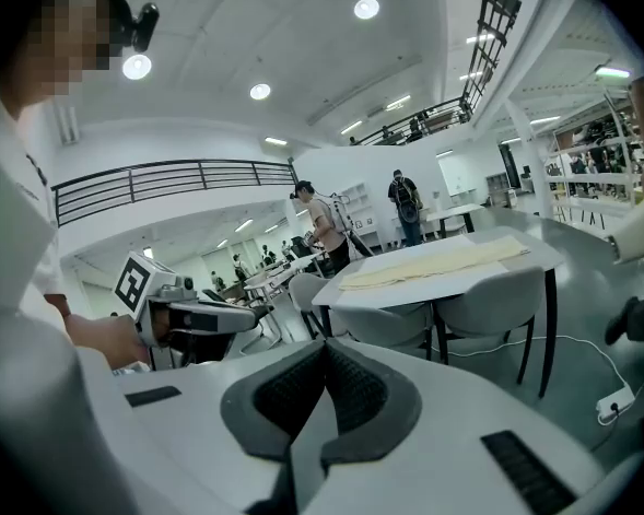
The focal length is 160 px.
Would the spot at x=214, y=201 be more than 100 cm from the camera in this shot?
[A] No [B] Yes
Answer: B
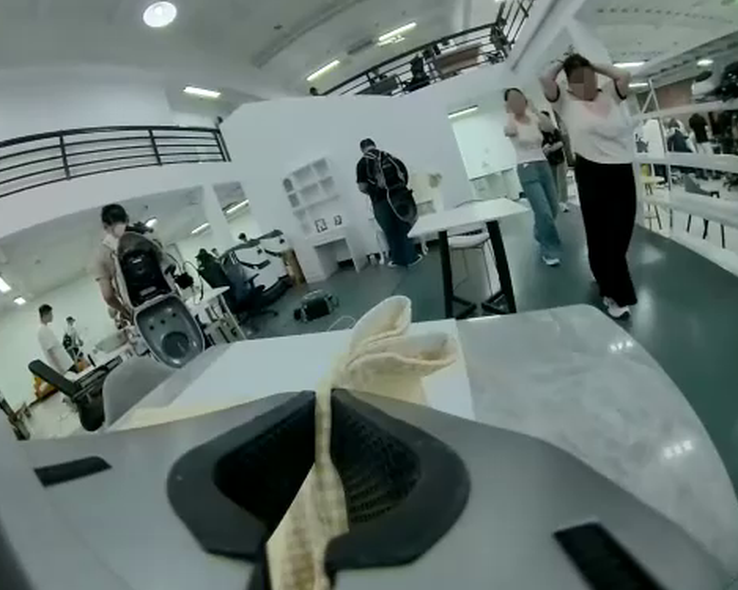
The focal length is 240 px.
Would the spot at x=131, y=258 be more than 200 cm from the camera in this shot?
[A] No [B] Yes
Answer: A
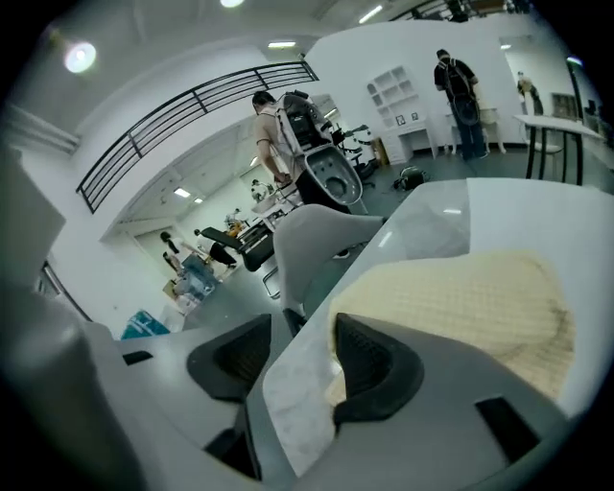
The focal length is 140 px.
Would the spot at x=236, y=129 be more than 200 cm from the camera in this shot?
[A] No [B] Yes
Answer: B
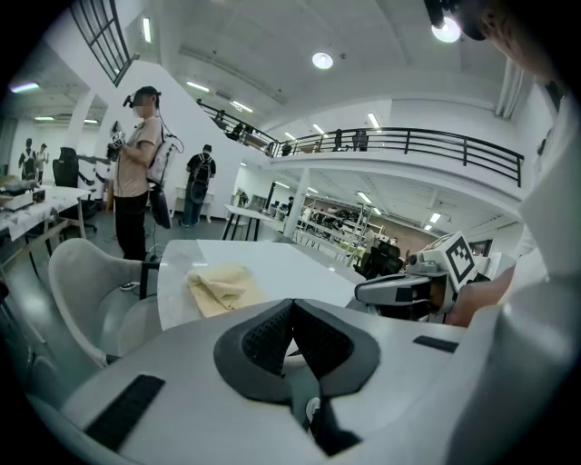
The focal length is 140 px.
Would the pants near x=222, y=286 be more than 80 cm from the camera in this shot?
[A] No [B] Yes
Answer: A
